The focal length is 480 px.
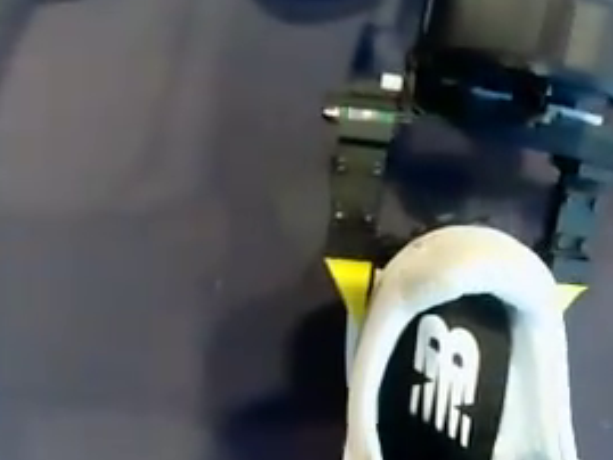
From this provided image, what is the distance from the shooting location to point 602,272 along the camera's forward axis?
238mm

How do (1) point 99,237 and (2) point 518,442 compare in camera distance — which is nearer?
(2) point 518,442

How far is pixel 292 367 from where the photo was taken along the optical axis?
0.251 metres

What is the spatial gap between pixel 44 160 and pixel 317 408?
9.73 inches

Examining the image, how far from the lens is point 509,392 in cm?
18.8

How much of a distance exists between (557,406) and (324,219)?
0.505 feet

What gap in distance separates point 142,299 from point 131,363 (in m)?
0.037

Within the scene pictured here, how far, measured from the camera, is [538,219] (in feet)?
0.814

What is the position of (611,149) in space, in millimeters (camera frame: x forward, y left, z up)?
(171, -124, 40)

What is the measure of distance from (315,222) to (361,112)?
88 millimetres

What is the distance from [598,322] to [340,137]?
0.179 metres

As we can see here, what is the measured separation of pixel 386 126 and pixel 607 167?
0.310ft

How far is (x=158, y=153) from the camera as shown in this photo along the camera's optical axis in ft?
0.935

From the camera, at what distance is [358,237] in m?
0.199

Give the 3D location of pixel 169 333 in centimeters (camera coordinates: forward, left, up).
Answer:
(26.4, 8.0, -5.5)

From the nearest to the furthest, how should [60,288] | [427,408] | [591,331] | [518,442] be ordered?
[518,442] → [427,408] → [591,331] → [60,288]

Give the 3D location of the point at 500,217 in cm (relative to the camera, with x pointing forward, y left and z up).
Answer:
(25.2, -10.6, 0.9)

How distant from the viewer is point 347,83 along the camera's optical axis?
278 millimetres

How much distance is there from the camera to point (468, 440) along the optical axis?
0.626 feet

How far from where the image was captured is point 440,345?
19.9 cm

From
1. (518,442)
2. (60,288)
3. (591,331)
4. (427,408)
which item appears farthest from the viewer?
(60,288)

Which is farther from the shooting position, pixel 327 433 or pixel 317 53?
pixel 317 53

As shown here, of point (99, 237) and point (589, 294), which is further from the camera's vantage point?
point (99, 237)
